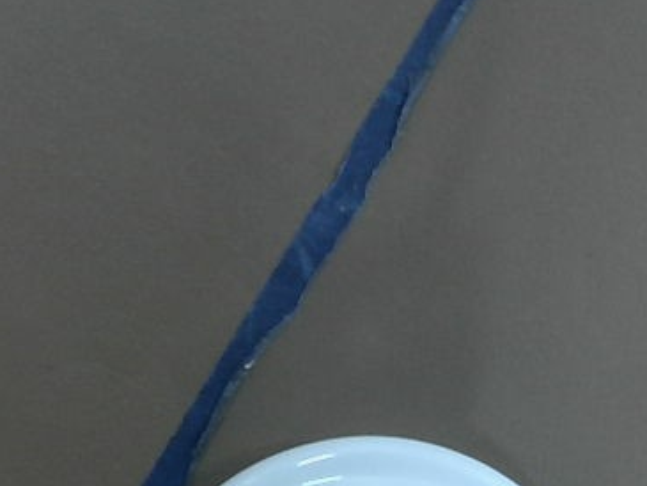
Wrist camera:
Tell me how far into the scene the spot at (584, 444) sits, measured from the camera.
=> Looks like 18.9 cm.
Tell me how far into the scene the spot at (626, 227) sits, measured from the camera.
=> Looks like 19.3 cm.
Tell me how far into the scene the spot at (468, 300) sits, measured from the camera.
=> Looks like 19.2 cm.
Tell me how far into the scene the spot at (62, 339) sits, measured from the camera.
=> Looks like 19.1 cm.
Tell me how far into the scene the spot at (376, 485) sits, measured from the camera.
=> Looks like 17.2 cm.
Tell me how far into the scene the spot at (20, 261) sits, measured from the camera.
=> Looks like 19.3 cm.
